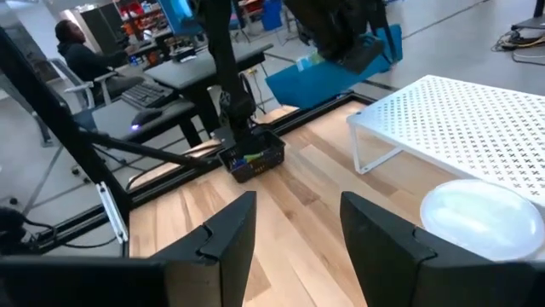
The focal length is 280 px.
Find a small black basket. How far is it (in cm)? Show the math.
Pixel: (266, 141)
Opposite edges: (227, 169), (282, 141)
Size in the image = sqrt((282 - 227)^2 + (169 - 141)^2) = 62 px
Physical size: about 15.6 cm
Depth = focal length * physical size / size in the image = 280 * 15.6 / 62 = 70.5 cm
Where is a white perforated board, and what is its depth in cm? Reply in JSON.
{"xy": [470, 124], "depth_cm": 41.6}
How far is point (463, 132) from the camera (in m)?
0.40
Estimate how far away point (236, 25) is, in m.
0.95
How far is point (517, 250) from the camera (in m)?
0.23
